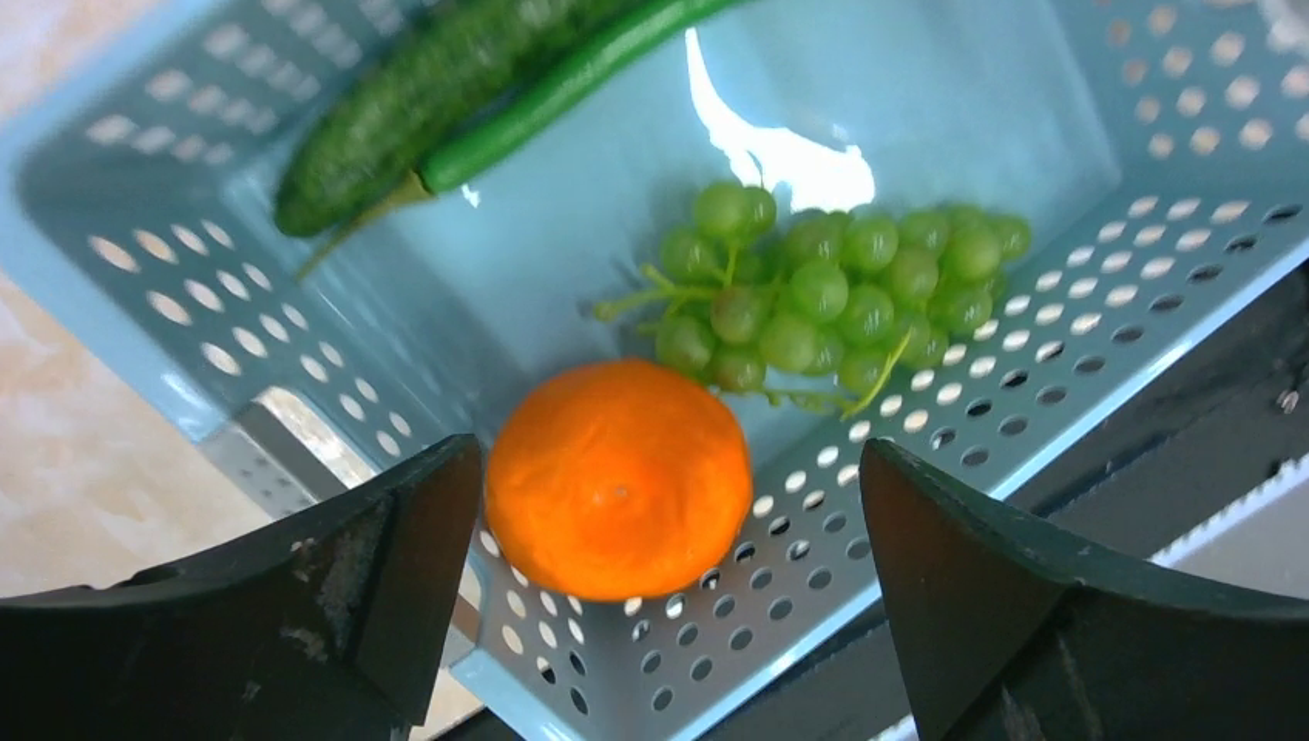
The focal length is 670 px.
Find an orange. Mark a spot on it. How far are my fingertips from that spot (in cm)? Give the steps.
Where the fingertips would meet: pixel (665, 457), depth ≈ 14.9 cm
Orange: pixel (619, 490), depth ≈ 19.6 cm
Forward = object depth - fingertip depth = 19.6 - 14.9 = 4.7 cm
Right of the fingertips ≈ -1.3 cm
Down from the fingertips ≈ 1.6 cm
Total distance = √(forward² + right² + down²) = √(4.7² + (-1.3)² + 1.6²) = 5.1 cm
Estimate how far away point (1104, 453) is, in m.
0.291
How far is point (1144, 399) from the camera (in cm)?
29.0
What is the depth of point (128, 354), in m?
0.134
